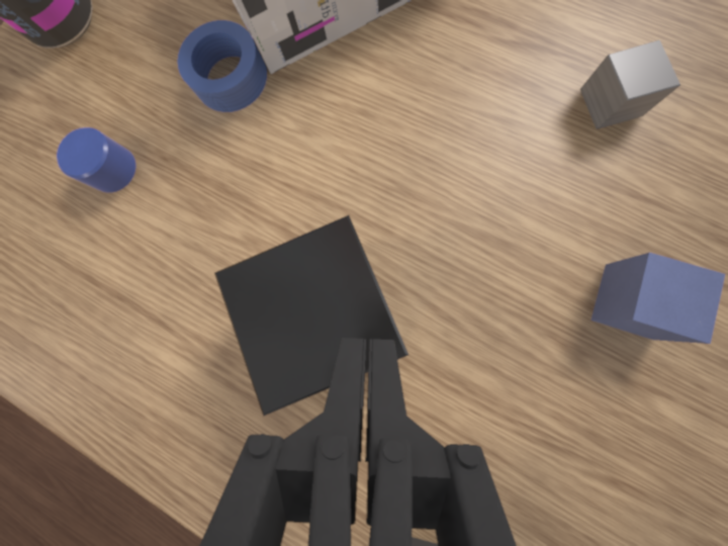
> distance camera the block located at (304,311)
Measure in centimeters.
Depth: 13.5cm.
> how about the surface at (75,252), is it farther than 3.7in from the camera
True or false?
True.
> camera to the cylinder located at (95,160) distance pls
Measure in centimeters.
Estimated at 19.5cm.
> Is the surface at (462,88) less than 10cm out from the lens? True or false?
False.
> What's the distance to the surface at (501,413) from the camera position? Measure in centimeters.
Roughly 18.1cm from the viewpoint.
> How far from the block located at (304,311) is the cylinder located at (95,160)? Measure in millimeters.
Looks like 166mm.
